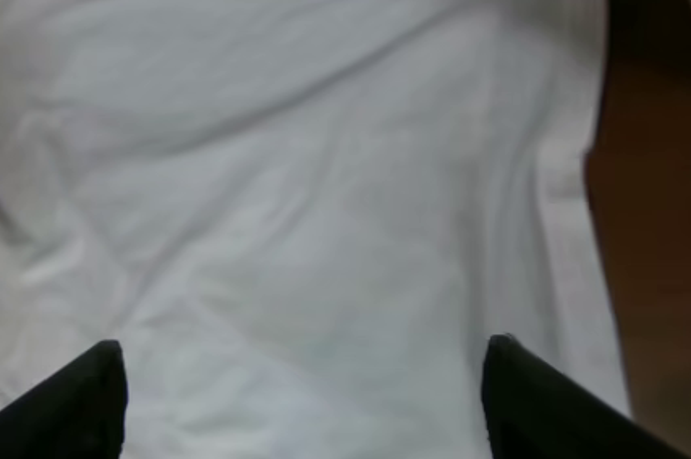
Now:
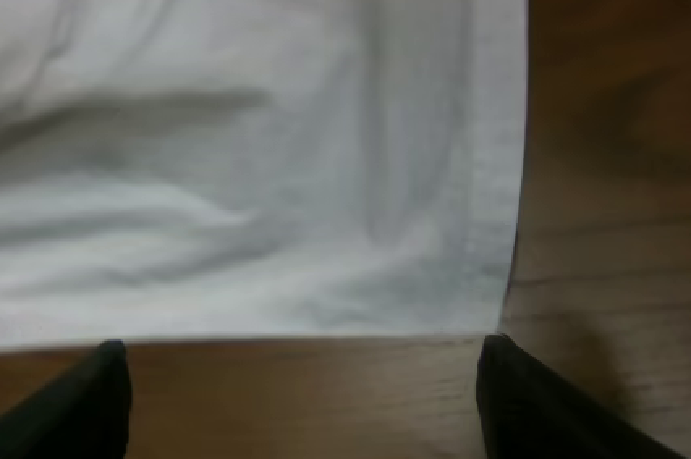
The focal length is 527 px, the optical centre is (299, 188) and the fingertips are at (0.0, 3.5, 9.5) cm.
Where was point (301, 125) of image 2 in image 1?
[407, 340]
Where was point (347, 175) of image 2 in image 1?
[448, 392]
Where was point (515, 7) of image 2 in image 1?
[586, 248]
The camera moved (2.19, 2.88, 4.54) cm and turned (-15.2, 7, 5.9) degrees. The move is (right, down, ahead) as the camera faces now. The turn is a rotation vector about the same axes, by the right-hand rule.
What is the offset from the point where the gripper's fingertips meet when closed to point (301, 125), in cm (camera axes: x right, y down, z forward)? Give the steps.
In image 1: (407, 340)
Lens distortion: small
Corrected for the turn = (407, 340) rotated by (15.2, -7, -5.9) degrees = (345, 187)
Disparity in y = 187 - 125 = 62 px
Pixels from centre = 187 - 188 = -1 px
Depth = (focal length * move down - pixels from centre * move ahead) / disparity = (527 * 2.88 - (-1) * 4.54) / 62 = (1517.76 - (-4.54)) / 62 = 1522.3 / 62 = 24.6 cm
Right of the camera = (x - centre x) * depth / focal length = (301 - 299) * 24.6 / 527 = 0.1 cm
Down from the camera = (y - centre y) * depth / focal length = (125 - 188) * 24.6 / 527 = -2.9 cm
From the fingertips = (right, down, depth) - fingertips = (0.1, -2.9, 24.6) - (0.0, 3.5, 9.5) = (0.1, -6.4, 15.1) cm
Is that point where the fingertips would close? no
